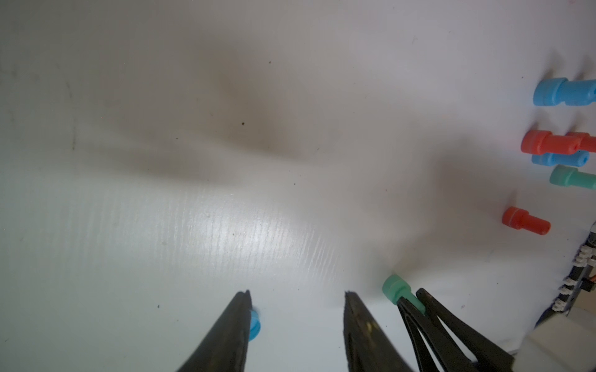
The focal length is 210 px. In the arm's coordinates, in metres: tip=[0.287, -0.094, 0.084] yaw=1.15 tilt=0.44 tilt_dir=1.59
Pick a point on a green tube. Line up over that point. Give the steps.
Green tube: pixel (396, 288)
Where the gripper would land: (259, 229)
Error right in the picture ≈ 0.142 m
Error up in the picture ≈ -0.090 m
Picture right, in the arm's axes = (cos(yaw), sin(yaw)) = (cos(1.15), sin(1.15)) = (0.408, 0.913)
Picture up, in the arm's axes = (-sin(yaw), cos(yaw)) = (-0.913, 0.408)
Move = error right * picture right + error up * picture up = 0.142 * (0.408, 0.913) + (-0.090) * (-0.913, 0.408) = (0.140, 0.093) m
Goal = tip + move = (0.287, -0.094) + (0.140, 0.093) = (0.427, -0.001) m
Distance to move = sqrt(0.140^2 + 0.093^2) = 0.168 m
Lined up before moving (within 0.02 m)? 0.168 >= 0.02, so no
